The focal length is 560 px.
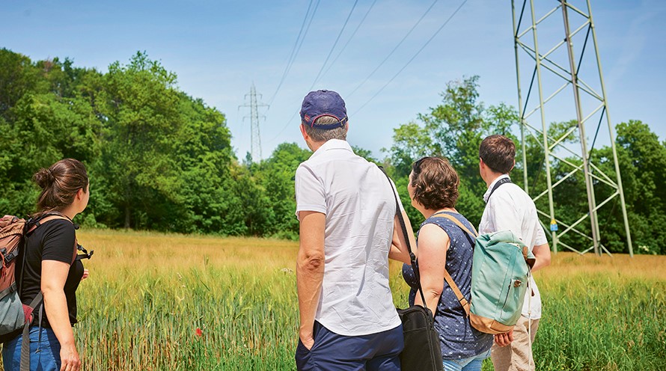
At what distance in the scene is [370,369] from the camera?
2223 mm

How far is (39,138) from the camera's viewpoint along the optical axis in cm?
3781

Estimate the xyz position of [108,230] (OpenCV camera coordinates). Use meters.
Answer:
(-13.15, 2.65, 32.94)

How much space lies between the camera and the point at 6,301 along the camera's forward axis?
8.07ft

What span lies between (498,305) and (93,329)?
344cm

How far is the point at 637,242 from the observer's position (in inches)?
1513

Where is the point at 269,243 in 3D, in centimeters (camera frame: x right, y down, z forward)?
(-334, 303, 2938)

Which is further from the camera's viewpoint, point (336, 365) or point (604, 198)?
point (604, 198)

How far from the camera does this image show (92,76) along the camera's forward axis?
4609 centimetres

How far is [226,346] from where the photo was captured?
4.68 metres

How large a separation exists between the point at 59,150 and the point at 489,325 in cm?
4162

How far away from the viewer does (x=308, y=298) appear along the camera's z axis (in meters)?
2.09

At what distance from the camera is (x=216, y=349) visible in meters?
4.66

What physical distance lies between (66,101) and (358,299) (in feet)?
172

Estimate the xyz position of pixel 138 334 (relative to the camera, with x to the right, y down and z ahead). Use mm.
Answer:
(-1613, 1240, 4676)

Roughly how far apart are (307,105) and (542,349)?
440 cm

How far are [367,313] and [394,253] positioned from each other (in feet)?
1.60

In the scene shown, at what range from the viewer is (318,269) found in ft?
6.88

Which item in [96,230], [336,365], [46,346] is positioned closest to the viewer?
[336,365]

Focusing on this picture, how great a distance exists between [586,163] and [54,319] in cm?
1566

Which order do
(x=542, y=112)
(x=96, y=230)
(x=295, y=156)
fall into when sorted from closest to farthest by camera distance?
(x=542, y=112) → (x=96, y=230) → (x=295, y=156)

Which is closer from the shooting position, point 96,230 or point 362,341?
point 362,341

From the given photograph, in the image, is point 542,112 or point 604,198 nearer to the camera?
point 542,112
